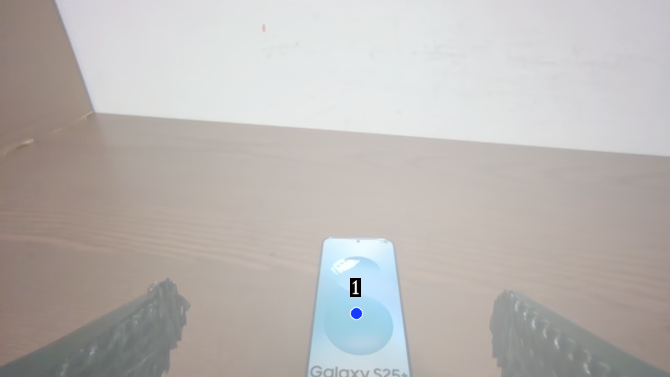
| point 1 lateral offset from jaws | right 1.6 cm |
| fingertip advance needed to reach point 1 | 13.3 cm |
